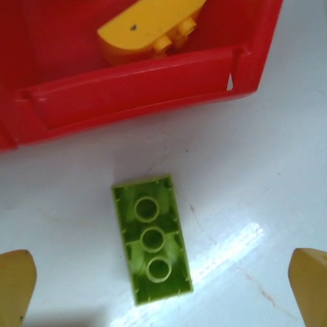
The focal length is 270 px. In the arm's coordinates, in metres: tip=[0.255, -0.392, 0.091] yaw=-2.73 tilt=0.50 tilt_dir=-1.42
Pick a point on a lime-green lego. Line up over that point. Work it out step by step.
Lime-green lego: pixel (151, 238)
Where the gripper would land: (148, 232)
Gap right in the image ≈ 0.001 m
Gap up in the image ≈ -0.004 m
Image right, in the arm's axes = (cos(yaw), sin(yaw)) = (cos(-2.73), sin(-2.73)) = (-0.916, -0.400)
Image up, in the arm's axes = (-sin(yaw), cos(yaw)) = (0.400, -0.916)
Move = gap right × image right + gap up × image up = 0.001 × (-0.916, -0.400) + (-0.004) × (0.400, -0.916) = (-0.003, 0.003) m
Target = tip + move = (0.255, -0.392) + (-0.003, 0.003) = (0.252, -0.389) m
Length of the move = √((-0.003)² + 0.003²) = 0.004 m
Lined up before moving (within 0.02 m)? 0.004 < 0.02, so yes
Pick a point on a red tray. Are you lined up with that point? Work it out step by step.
Red tray: pixel (123, 95)
Where the gripper would land: (148, 232)
Gap right in the image ≈ -0.012 m
Gap up in the image ≈ 0.067 m
Image right, in the arm's axes = (cos(yaw), sin(yaw)) = (cos(-2.73), sin(-2.73)) = (-0.916, -0.400)
Image up, in the arm's axes = (-sin(yaw), cos(yaw)) = (0.400, -0.916)
Move = gap right × image right + gap up × image up = -0.012 × (-0.916, -0.400) + 0.067 × (0.400, -0.916) = (0.038, -0.057) m
Target = tip + move = (0.255, -0.392) + (0.038, -0.057) = (0.293, -0.449) m
Length of the move = √(0.038² + (-0.057)²) = 0.069 m
Lined up (within 0.02 m)? 0.069 ≥ 0.02, so no
